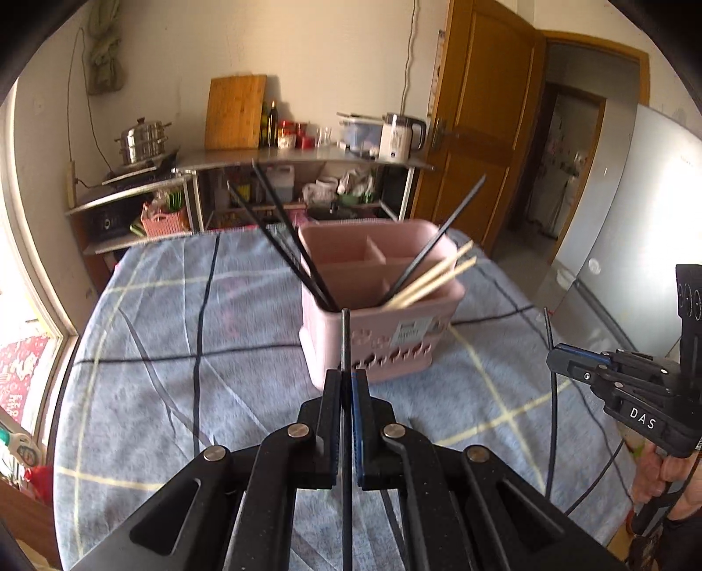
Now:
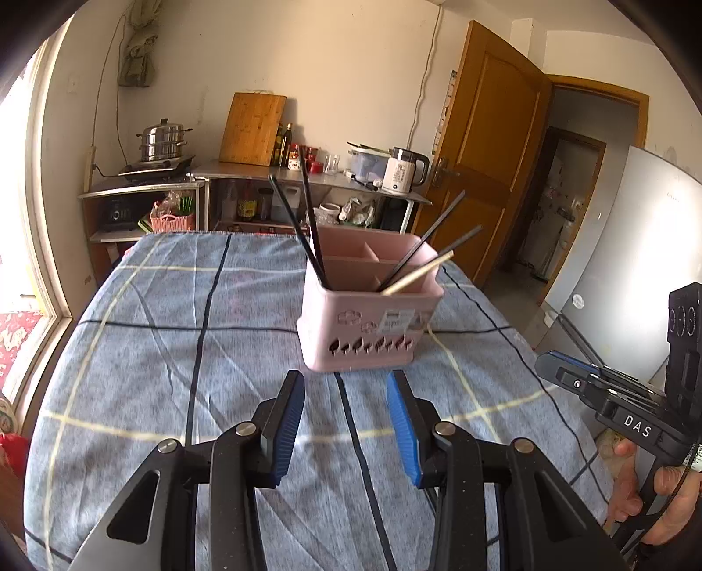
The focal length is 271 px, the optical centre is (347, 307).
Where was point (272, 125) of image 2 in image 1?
[255, 106]
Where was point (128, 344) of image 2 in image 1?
[123, 384]
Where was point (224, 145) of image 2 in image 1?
[208, 133]
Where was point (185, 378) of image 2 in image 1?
[186, 417]
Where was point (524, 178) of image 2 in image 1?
[526, 136]
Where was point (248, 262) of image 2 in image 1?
[240, 263]
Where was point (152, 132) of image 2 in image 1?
[130, 134]
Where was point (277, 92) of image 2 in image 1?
[255, 72]
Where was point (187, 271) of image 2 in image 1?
[175, 285]
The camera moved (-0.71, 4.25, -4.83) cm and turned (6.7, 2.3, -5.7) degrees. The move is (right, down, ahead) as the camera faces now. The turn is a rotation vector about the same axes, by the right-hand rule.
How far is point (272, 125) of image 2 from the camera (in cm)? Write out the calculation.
Same point in image 1: (255, 106)
Lens distortion: too large to triangulate
Estimated depth ~ 122.5 cm
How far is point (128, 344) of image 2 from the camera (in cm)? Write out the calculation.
Same point in image 1: (123, 384)
Lens distortion: too large to triangulate
Estimated depth ~ 25.5 cm
